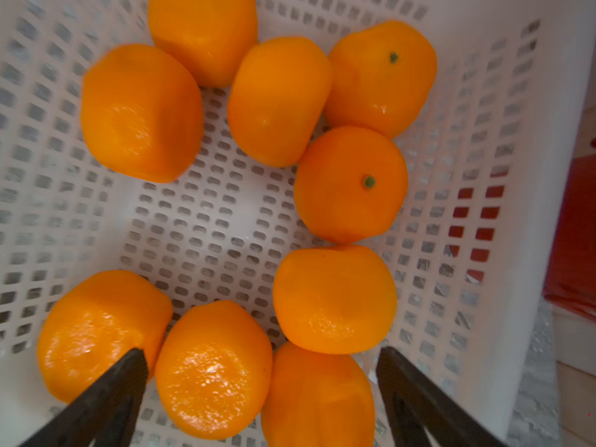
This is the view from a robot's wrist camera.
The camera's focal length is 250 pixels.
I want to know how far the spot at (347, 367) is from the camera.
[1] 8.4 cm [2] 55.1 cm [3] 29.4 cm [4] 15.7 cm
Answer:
4
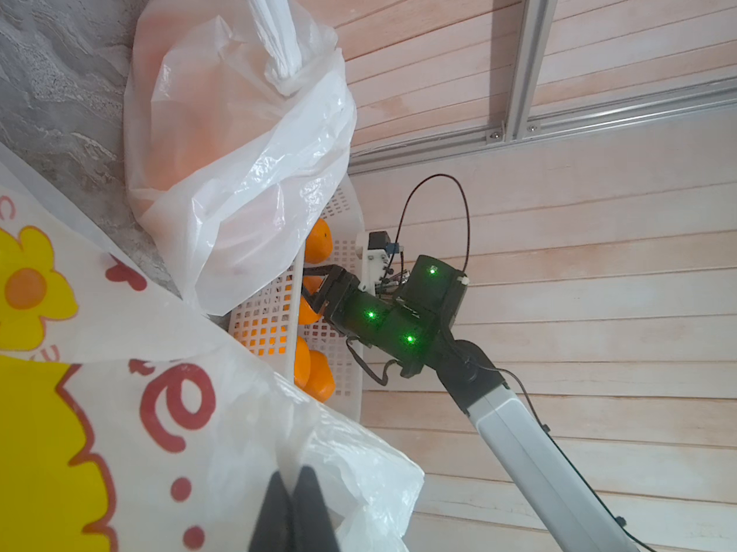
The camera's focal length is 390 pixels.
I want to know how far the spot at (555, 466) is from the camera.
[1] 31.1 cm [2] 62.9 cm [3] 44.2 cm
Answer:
3
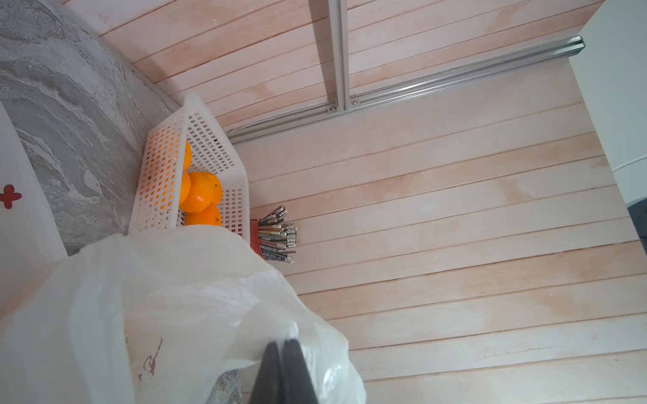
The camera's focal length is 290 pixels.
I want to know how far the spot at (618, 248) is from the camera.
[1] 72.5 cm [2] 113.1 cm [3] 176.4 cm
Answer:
1
